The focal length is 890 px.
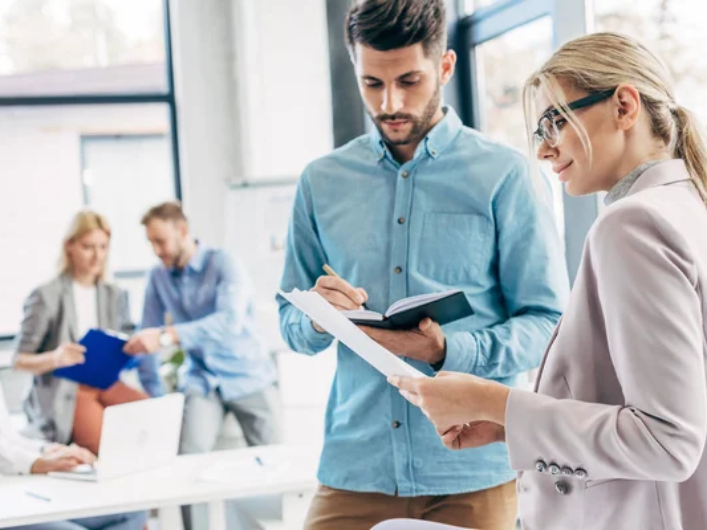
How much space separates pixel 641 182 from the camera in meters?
1.21

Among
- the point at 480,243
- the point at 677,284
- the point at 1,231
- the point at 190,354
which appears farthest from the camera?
the point at 1,231

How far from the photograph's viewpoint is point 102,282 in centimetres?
454

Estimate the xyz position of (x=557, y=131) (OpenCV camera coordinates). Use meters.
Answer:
(0.30, -0.19, 1.30)

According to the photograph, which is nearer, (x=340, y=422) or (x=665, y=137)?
(x=665, y=137)

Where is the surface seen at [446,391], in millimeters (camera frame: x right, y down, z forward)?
(131, 179, 1261)

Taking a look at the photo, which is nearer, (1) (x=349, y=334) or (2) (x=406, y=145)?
(1) (x=349, y=334)

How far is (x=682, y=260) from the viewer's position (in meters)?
1.08

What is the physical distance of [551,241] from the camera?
191cm

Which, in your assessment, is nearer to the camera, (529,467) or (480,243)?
(529,467)

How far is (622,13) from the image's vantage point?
285cm

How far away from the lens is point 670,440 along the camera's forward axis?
3.50 feet

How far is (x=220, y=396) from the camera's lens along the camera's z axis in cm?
447

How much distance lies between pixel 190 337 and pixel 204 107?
226cm

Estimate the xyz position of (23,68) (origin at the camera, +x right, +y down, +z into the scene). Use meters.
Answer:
(-2.19, -1.31, 5.92)

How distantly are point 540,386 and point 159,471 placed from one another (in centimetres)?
203

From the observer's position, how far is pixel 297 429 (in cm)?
435

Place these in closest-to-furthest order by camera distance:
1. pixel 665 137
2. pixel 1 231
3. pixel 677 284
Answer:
pixel 677 284 < pixel 665 137 < pixel 1 231

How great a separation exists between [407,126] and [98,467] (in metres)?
1.61

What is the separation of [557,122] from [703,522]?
58 cm

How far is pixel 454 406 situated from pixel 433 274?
2.23ft

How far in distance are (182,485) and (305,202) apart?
3.94 feet

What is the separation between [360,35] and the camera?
6.50ft
